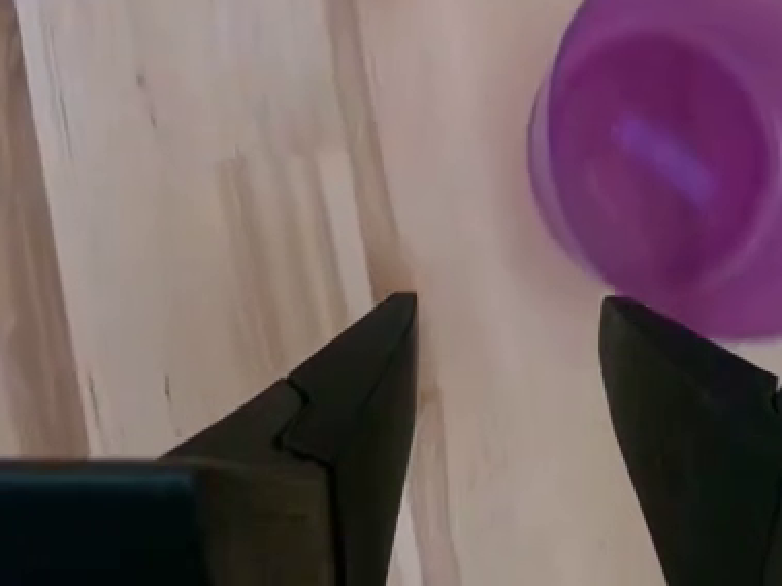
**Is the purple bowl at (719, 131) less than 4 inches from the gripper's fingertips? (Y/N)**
N

